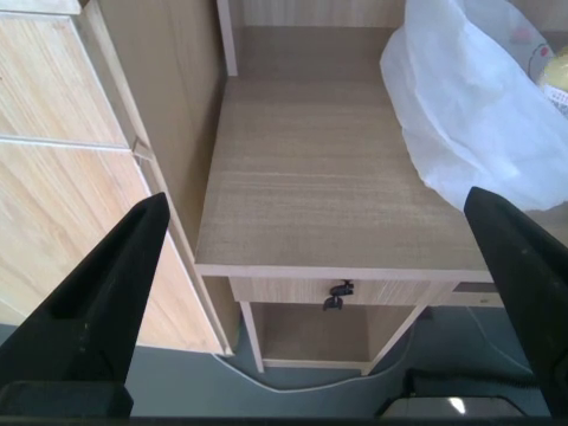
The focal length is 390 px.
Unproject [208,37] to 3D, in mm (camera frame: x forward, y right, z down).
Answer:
(547, -104, -244)

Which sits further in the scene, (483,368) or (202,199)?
(483,368)

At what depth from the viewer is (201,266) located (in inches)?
17.10

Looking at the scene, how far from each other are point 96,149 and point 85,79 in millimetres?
86

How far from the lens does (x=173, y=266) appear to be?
22.96 inches

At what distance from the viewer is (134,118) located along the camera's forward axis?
0.365 m

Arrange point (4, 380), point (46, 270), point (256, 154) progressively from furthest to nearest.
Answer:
1. point (46, 270)
2. point (256, 154)
3. point (4, 380)

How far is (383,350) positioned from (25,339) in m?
0.859

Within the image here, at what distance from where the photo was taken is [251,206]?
0.474 metres

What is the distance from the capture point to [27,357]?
0.072 m

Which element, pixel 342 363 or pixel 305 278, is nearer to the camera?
pixel 305 278

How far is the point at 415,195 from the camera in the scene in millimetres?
490

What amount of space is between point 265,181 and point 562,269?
41.6 cm

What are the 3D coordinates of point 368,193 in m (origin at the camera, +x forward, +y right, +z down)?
(0.491, 0.106, -0.024)

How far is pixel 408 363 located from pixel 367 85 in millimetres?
796

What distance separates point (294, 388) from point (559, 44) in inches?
37.39

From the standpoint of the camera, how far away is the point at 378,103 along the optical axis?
589 mm

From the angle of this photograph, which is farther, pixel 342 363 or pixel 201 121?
pixel 342 363

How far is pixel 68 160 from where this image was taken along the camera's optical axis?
1.309 feet

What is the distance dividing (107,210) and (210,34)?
0.282 metres

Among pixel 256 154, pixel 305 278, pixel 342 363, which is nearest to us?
pixel 305 278

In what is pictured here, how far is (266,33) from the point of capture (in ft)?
2.262

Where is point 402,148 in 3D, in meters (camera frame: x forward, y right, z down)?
(0.537, 0.162, -0.087)
